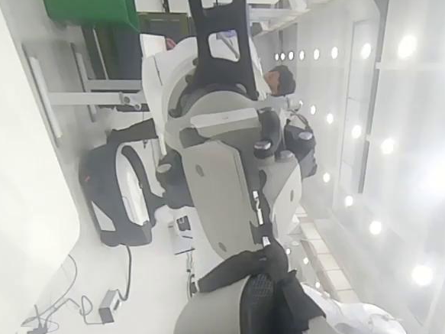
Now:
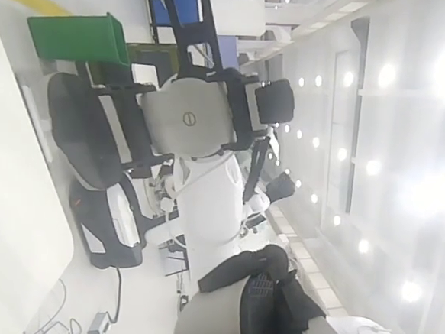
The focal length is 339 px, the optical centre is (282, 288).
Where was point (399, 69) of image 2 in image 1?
[420, 40]
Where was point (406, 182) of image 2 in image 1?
[422, 162]
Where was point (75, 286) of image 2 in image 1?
[86, 263]
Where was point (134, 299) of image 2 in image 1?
[144, 278]
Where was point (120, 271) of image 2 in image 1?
[130, 249]
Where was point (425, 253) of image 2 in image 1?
[438, 236]
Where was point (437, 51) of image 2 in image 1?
out of view
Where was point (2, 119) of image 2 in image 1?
[3, 94]
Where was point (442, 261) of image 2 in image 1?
out of view
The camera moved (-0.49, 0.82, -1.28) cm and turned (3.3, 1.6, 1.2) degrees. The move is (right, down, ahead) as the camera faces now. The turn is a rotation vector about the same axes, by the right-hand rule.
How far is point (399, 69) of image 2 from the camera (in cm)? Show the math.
Match in image 1: (420, 40)
Lens distortion: small
With the camera's turn undone = (420, 40) rotated by (-3.3, -1.6, -1.2) degrees = (399, 69)
Shift in x = 399 − 399 = 0 px, too small to triangulate
Depth by eye ≈ 530.4 cm
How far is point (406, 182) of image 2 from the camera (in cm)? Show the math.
Match in image 1: (422, 162)
Lens distortion: small
With the camera's turn undone = (422, 162) rotated by (-3.3, -1.6, -1.2) degrees = (406, 182)
Shift in x = 406 − 406 = 0 px, too small to triangulate
Depth by eye ≈ 540.1 cm
